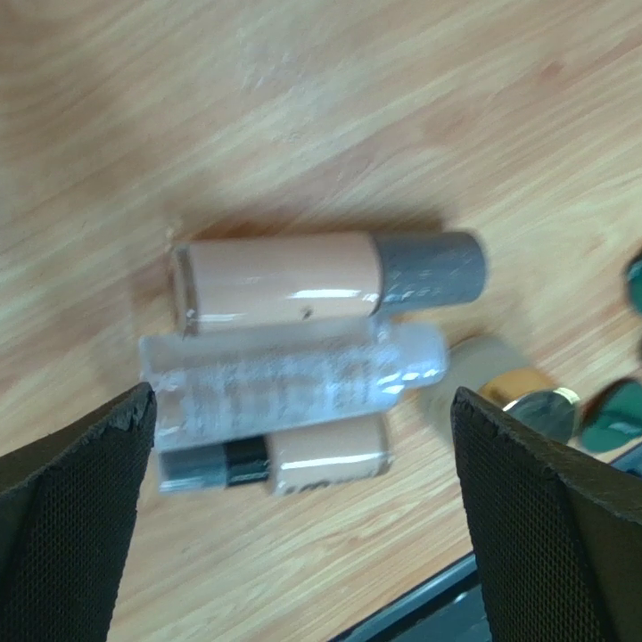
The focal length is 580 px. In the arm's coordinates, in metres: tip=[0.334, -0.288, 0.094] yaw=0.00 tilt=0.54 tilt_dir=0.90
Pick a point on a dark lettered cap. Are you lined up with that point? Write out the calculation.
Dark lettered cap: at (433, 264)
Where the gripper would land: (247, 315)
Gap right in the image ~ 0.072 m
Gap up in the image ~ 0.010 m
Image right, in the arm's axes = (cos(yaw), sin(yaw)) = (cos(0.00), sin(0.00)) = (1.000, 0.000)
Image up, in the arm's axes = (-sin(yaw), cos(yaw)) = (0.000, 1.000)
Move = gap right * image right + gap up * image up = 0.072 * (1.000, 0.000) + 0.010 * (0.000, 1.000) = (0.072, 0.010) m
Goal = tip + move = (0.334, -0.288) + (0.072, 0.010) = (0.406, -0.278) m
Length of the move = sqrt(0.072**2 + 0.010**2) = 0.073 m
Lined up (within 0.02 m)? 0.073 >= 0.02, so no
